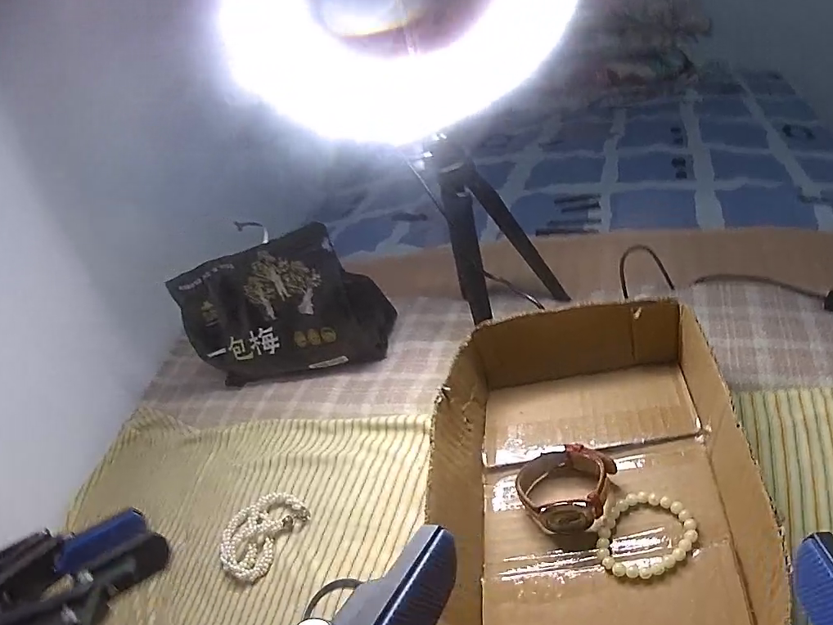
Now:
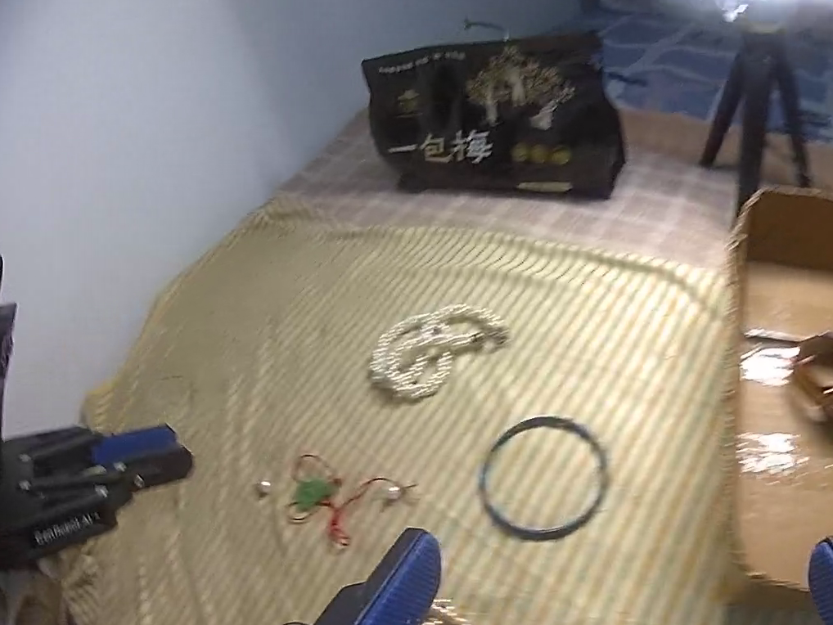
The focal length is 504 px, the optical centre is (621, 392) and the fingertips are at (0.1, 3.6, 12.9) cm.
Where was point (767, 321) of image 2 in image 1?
[504, 449]
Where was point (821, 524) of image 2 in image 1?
out of view
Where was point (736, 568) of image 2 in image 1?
out of view
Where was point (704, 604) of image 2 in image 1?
out of view
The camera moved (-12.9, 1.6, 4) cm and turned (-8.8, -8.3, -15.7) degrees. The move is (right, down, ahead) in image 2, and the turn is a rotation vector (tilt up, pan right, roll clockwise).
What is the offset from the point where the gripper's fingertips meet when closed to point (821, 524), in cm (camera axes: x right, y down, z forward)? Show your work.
Match in image 1: out of view, so can't triangulate
Depth ≈ 24.0 cm
Right of the camera ≈ 10.4 cm
Down from the camera ≈ 6.9 cm
From the fingertips = (right, down, depth) - fingertips = (10.4, 6.9, 24.0) - (0.1, 3.6, 12.9) = (10.3, 3.3, 11.1) cm
Would closing now pinch that exact spot? no
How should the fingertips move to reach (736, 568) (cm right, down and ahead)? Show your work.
Match in image 1: out of view, so can't triangulate
Depth ≈ 19.3 cm
Right of the camera ≈ 4.7 cm
Down from the camera ≈ 7.2 cm
From the fingertips = (right, down, depth) - fingertips = (4.7, 7.2, 19.3) - (0.1, 3.6, 12.9) = (4.6, 3.6, 6.4) cm
Would closing now pinch that exact spot? no
